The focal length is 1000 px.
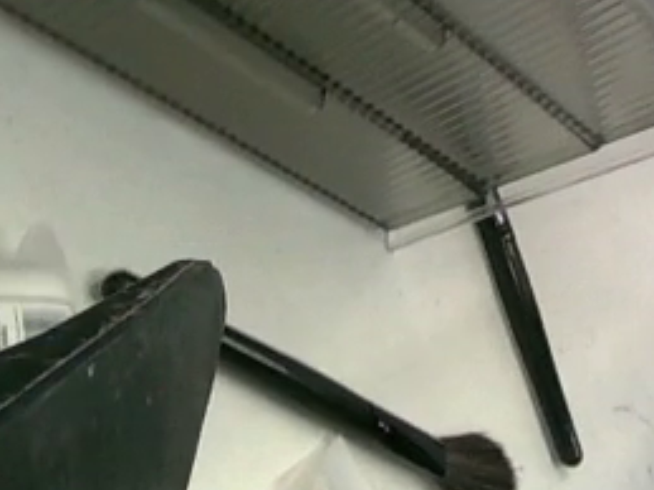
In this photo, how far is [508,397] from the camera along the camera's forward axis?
0.44 metres

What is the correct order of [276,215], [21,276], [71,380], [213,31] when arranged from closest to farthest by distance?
[71,380] → [21,276] → [213,31] → [276,215]

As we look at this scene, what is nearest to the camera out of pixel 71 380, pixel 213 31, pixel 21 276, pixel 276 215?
pixel 71 380

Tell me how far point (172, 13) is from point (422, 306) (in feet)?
0.58

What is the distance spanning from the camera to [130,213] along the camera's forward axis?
332 millimetres

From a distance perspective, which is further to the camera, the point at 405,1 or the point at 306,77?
the point at 306,77

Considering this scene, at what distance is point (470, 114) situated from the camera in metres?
0.33

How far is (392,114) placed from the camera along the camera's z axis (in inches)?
13.42

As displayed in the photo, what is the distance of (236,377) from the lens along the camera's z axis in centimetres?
34.3

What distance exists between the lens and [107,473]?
0.376 feet

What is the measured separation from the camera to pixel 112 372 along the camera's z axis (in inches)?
4.53

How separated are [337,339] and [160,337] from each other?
9.98 inches

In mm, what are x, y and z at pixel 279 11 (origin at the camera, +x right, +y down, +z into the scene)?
(-14, -70, 299)

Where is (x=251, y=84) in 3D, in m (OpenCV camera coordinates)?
(-0.024, -0.053, 0.333)

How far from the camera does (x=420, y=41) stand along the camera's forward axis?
0.30 metres

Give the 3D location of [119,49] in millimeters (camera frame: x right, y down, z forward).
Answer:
(-65, -63, 325)

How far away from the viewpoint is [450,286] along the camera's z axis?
43.8 centimetres

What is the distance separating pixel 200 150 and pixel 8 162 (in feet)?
0.23

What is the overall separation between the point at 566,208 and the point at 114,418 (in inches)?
17.41

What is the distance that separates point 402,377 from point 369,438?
0.122 ft

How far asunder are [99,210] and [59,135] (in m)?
0.03

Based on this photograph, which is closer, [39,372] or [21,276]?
[39,372]
